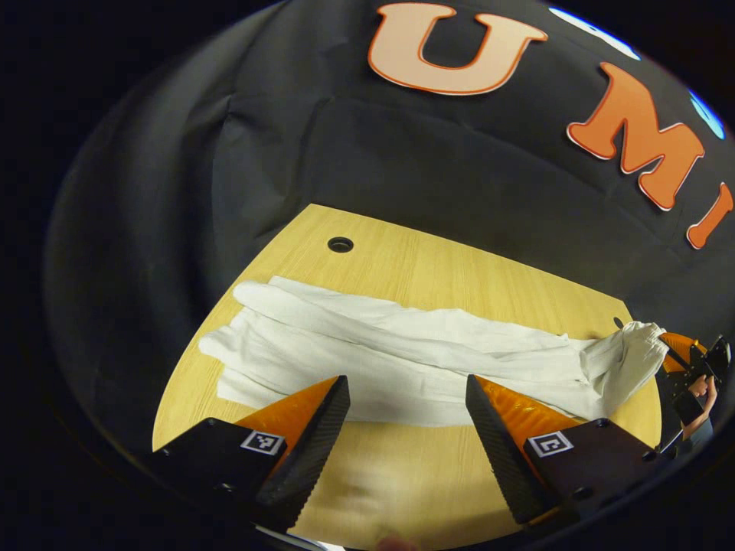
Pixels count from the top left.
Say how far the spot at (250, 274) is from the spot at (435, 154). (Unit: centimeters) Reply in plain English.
The actual distance between the spot at (250, 274) and the spot at (435, 154) is close to 43.7 cm.
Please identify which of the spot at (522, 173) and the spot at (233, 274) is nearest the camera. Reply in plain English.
Checking the spot at (522, 173) against the spot at (233, 274), the one with less depth is the spot at (522, 173).
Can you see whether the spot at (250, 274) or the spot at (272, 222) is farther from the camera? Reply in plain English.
Comparing how far the spot at (250, 274) and the spot at (272, 222) are from the camera, the farther is the spot at (272, 222).
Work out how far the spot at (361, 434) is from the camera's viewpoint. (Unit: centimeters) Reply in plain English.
The estimated depth of the spot at (361, 434) from the camera is 23.8 cm.
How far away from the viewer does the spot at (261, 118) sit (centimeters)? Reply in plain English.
The range from the camera to the spot at (261, 118) is 38.7 cm.
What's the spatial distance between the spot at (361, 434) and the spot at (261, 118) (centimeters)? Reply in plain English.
The direct distance between the spot at (361, 434) and the spot at (261, 118) works out to 65.3 cm.
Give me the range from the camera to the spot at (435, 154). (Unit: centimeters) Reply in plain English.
From the viewpoint of this photo, the spot at (435, 154) is 41.2 cm away.
